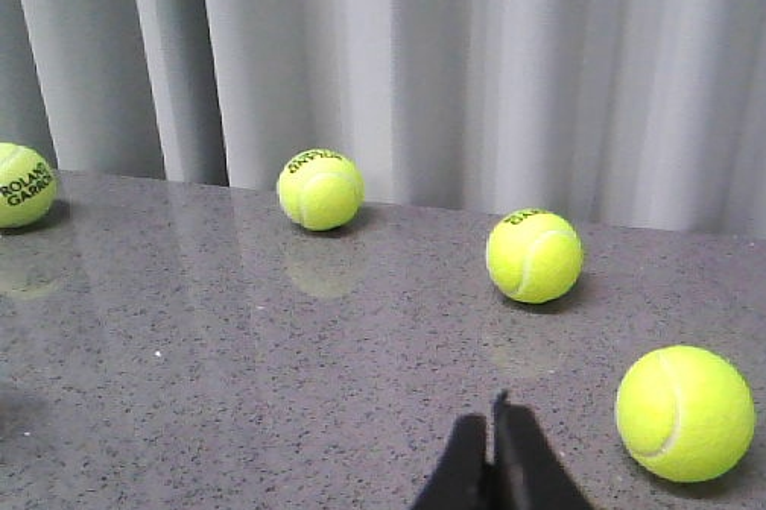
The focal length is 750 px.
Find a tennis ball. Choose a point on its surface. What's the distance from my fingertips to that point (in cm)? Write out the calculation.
Where the fingertips would meet: at (500, 466), depth: about 11.7 cm
Tennis ball: at (684, 412), depth: about 35.0 cm
Ahead = object depth - fingertip depth = 35.0 - 11.7 = 23.3 cm
Right of the fingertips: about 9.2 cm
Down from the fingertips: about 3.8 cm
Distance = sqrt(ahead^2 + right^2 + down^2) = sqrt(23.3^2 + 9.2^2 + 3.8^2) = 25.3 cm
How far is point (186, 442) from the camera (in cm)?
39.5
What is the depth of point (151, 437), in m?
0.40
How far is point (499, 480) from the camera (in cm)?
9.2
